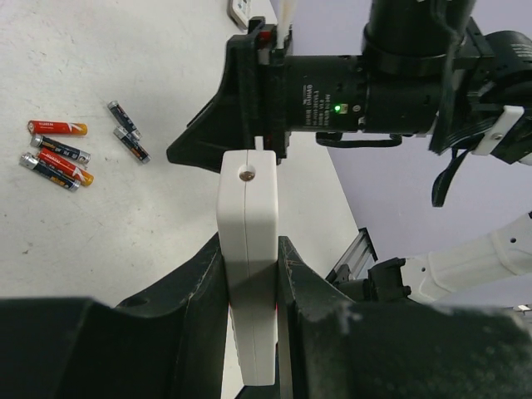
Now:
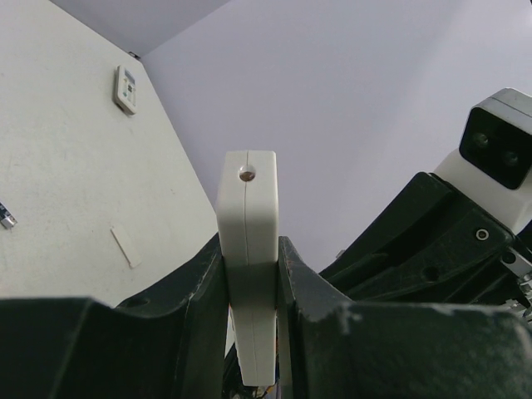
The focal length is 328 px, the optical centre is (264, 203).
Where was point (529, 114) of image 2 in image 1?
moved
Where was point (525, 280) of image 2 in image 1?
moved
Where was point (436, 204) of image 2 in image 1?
moved
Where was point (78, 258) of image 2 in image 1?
[192, 174]
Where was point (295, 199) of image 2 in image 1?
hidden
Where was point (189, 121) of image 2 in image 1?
[304, 37]
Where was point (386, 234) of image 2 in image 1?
moved
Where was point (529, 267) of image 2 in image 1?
moved
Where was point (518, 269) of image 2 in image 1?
moved
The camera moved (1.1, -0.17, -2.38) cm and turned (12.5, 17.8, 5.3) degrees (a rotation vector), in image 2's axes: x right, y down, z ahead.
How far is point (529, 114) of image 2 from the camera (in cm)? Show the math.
Match in image 1: it moved, so can't triangulate
Estimated depth ≈ 15.8 cm
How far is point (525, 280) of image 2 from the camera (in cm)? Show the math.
Match in image 1: it moved, so can't triangulate
Estimated depth ≈ 16.8 cm
